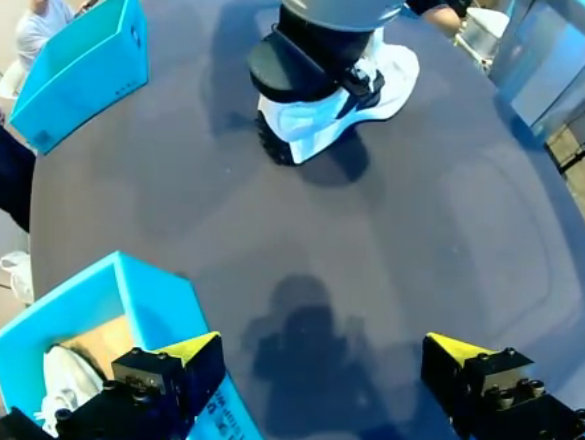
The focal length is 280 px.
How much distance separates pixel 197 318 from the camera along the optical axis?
0.288 m

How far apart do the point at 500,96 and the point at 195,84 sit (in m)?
0.592

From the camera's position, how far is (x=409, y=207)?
13.31 inches

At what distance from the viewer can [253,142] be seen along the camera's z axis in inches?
15.16

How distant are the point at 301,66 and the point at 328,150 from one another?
6.51 inches

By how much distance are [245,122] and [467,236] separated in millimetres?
355

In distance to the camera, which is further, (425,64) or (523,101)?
(523,101)

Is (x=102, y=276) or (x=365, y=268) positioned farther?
(x=365, y=268)

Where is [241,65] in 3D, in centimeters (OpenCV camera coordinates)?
(-9.9, -28.0, 45.1)

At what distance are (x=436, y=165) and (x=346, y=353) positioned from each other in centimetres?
28.2

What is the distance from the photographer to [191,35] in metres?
0.514

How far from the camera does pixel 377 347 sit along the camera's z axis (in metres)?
0.282

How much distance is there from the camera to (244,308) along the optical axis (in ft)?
1.009

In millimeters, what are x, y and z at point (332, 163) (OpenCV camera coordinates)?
(53, -75, 365)

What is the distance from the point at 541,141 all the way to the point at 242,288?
103.9cm

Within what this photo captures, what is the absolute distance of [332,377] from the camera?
0.274m

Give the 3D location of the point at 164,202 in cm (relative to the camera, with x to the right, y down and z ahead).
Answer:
(-17.9, -2.6, 36.2)

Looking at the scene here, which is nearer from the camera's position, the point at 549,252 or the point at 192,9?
the point at 549,252

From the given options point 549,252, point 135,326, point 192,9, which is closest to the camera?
point 135,326

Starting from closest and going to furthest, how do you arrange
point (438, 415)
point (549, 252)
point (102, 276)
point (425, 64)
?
point (102, 276), point (438, 415), point (549, 252), point (425, 64)

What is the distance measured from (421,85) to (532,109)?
537 millimetres

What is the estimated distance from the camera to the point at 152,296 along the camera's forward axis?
0.706ft

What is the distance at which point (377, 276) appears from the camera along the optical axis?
1.020 feet
